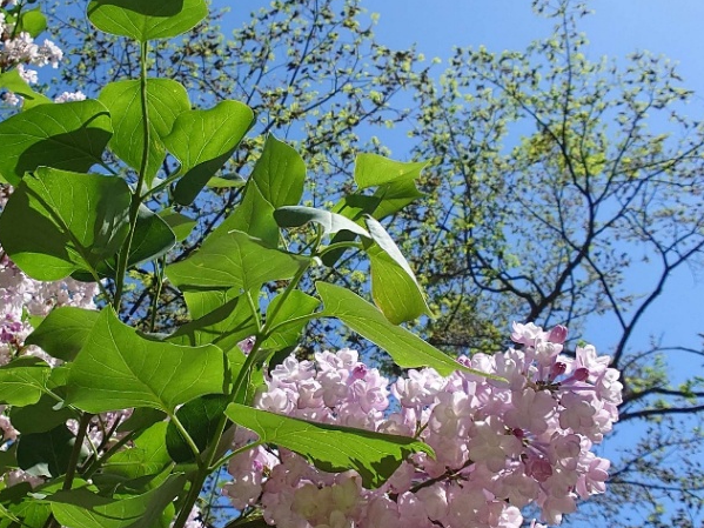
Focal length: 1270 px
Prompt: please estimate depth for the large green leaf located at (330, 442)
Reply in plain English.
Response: From the lens, the large green leaf located at (330, 442) is about 46.2cm away.

